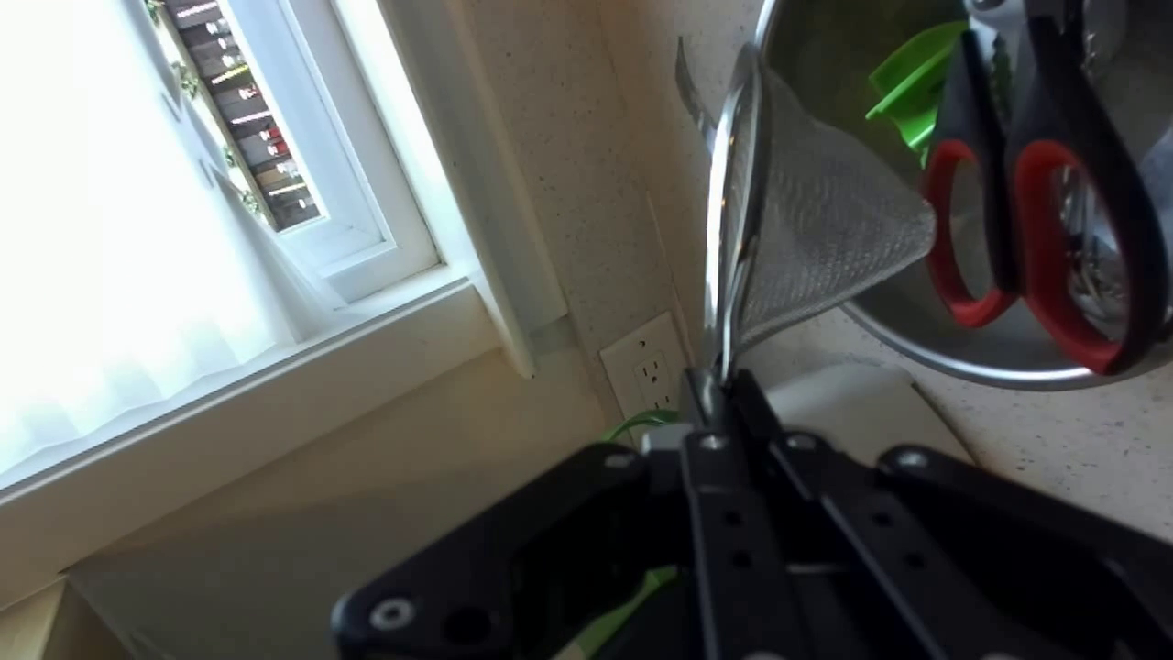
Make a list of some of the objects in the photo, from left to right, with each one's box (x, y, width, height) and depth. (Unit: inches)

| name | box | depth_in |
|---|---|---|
| white curtain | [0, 0, 341, 483] | 18.3 |
| white window | [147, 0, 291, 302] | 21.2 |
| white electrical outlet | [600, 313, 85, 104] | 24.2 |
| metal bowl | [756, 0, 417, 390] | 11.5 |
| green plastic utensil | [866, 21, 103, 144] | 10.4 |
| red and black scissors | [924, 17, 245, 358] | 7.6 |

